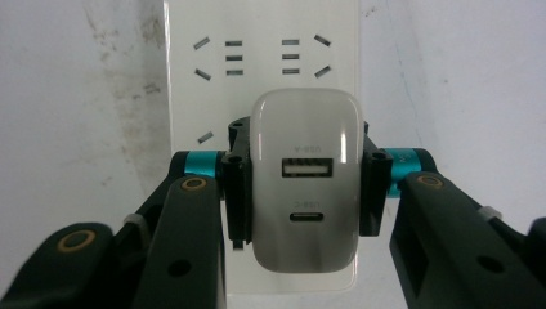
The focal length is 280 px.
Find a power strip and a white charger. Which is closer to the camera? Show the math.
Power strip: pixel (251, 48), depth ≈ 12.3 cm
White charger: pixel (305, 119), depth ≈ 8.5 cm
Compare the depths: 8.5 < 12.3
Closer to the camera: white charger
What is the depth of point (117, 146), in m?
0.16
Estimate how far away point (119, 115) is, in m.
0.15
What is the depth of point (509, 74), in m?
0.15
